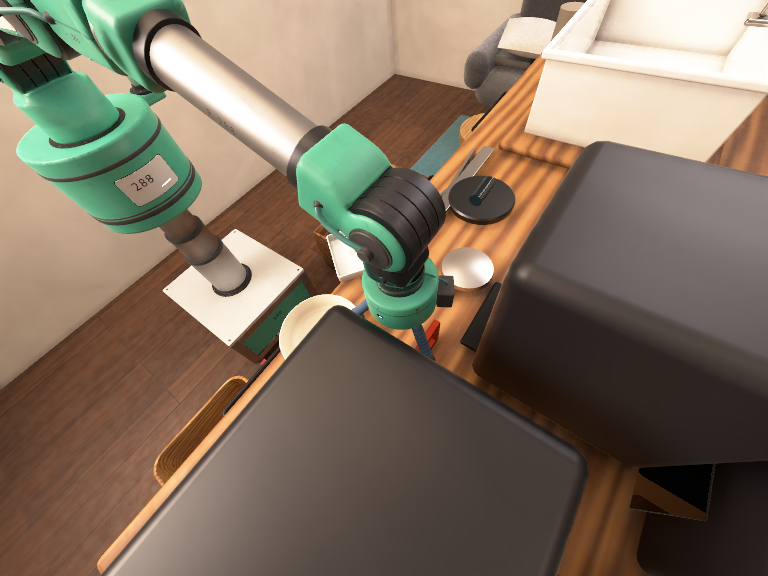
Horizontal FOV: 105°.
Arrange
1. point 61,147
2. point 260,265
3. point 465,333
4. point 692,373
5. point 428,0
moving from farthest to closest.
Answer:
point 428,0 > point 260,265 > point 61,147 > point 465,333 > point 692,373

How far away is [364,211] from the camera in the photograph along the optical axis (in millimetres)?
259

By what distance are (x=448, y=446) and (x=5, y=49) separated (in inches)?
38.63

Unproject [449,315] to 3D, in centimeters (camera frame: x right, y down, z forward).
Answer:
(15.0, 6.3, 68.2)

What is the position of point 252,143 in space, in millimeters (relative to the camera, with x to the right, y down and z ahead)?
(-129, -142, 293)

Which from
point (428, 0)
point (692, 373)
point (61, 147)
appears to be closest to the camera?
point (692, 373)

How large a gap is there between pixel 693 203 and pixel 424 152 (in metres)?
2.291

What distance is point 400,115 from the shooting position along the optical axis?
2.710 meters

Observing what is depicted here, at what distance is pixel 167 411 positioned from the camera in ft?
4.878

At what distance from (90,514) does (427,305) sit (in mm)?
1865

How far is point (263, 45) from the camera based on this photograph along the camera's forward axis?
6.431ft

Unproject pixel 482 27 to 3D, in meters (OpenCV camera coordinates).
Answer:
(0.799, -2.114, 2.418)

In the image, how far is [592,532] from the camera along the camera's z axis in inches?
18.24

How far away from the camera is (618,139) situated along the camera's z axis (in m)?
0.829

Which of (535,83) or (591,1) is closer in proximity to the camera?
(591,1)

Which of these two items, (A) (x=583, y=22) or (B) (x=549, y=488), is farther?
(A) (x=583, y=22)

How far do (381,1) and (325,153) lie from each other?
3.315 m

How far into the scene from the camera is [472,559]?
0.832ft

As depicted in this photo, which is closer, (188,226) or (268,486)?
(268,486)

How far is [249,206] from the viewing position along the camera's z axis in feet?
7.380

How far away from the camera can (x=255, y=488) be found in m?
0.297

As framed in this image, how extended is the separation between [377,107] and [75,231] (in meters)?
2.454

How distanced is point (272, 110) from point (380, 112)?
289.2cm
